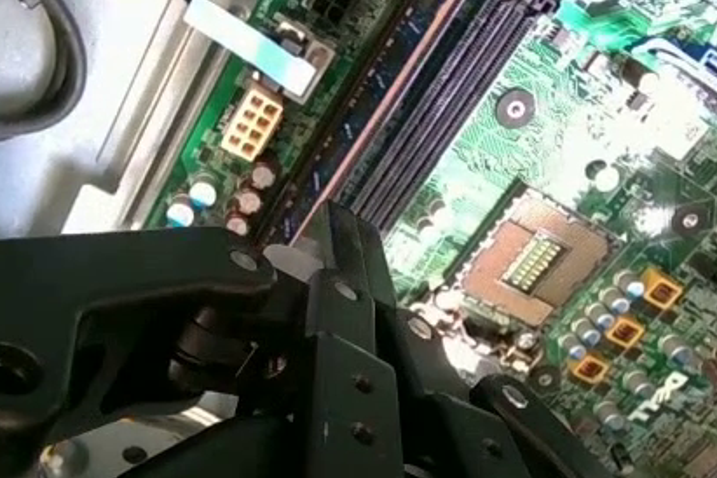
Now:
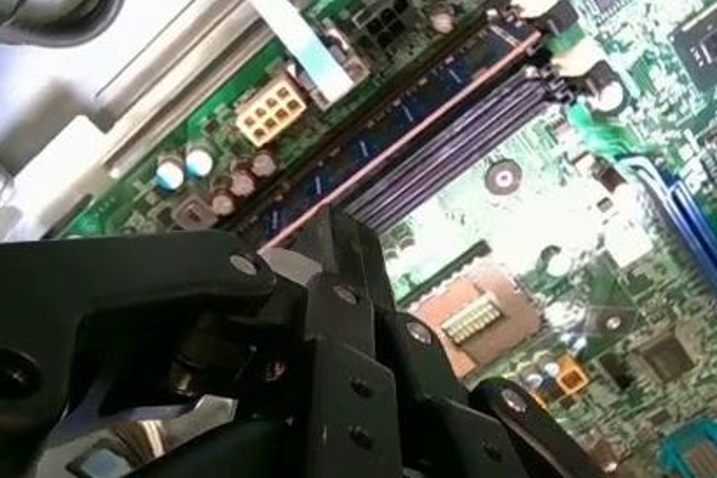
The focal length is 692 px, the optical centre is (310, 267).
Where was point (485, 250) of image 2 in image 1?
[522, 188]
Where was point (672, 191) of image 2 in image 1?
[705, 62]
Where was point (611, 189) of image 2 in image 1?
[636, 82]
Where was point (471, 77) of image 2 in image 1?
[428, 23]
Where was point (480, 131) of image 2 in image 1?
[471, 70]
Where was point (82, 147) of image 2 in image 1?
[98, 213]
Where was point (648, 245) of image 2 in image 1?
[701, 126]
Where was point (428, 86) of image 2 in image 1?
[394, 46]
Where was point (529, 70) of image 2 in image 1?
out of view
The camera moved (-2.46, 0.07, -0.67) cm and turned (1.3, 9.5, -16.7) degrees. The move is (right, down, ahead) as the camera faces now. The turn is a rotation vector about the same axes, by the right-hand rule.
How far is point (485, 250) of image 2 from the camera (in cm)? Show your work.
Match in image 1: (522, 188)
Lens distortion: small
With the camera's turn undone = (522, 188) rotated by (-1.3, -9.5, 16.7) degrees = (414, 252)
Disparity in x = 414 - 485 = -71 px
Pixels from centre = 414 - 310 = 104 px
Depth = (focal length * move right - pixels from centre * move ahead) / disparity = (692 * (-2.46) - 104 * (-0.67)) / (-71) = (-1702.32 - (-69.68)) / (-71) = -1632.64 / (-71) = 23.0 cm
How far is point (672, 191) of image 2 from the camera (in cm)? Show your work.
Match in image 1: (705, 62)
Lens distortion: small
With the camera's turn undone = (705, 62) rotated by (-1.3, -9.5, 16.7) degrees = (600, 190)
Disparity in x = 600 - 672 = -72 px
Pixels from centre = 600 - 310 = 290 px
Depth = (focal length * move right - pixels from centre * move ahead) / disparity = (692 * (-2.46) - 290 * (-0.67)) / (-72) = (-1702.32 - (-194.3)) / (-72) = -1508.02 / (-72) = 20.9 cm
